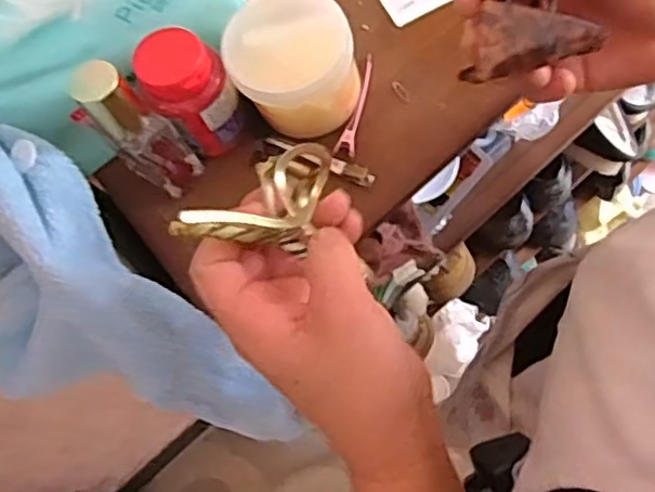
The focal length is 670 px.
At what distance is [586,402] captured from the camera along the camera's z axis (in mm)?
263

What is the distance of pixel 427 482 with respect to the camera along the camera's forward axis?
0.303m

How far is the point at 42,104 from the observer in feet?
1.423

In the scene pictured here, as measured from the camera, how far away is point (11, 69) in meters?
0.405

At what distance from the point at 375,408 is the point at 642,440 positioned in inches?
4.58

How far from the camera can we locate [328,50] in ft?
1.399

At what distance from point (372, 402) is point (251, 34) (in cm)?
25.7

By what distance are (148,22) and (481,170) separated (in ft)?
0.986

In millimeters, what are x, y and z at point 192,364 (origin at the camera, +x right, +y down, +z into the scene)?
(-71, 64, 408)

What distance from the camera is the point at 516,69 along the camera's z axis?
32.4 cm

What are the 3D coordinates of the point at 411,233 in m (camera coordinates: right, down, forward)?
(0.078, -0.013, 0.588)

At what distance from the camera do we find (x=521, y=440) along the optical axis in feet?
1.143

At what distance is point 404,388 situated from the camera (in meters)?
0.304

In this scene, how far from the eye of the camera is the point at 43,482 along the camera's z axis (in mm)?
1137

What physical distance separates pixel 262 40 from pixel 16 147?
0.510 feet

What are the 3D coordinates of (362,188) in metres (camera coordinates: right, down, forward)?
(0.027, -0.041, 0.454)

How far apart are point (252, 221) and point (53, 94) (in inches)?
7.76
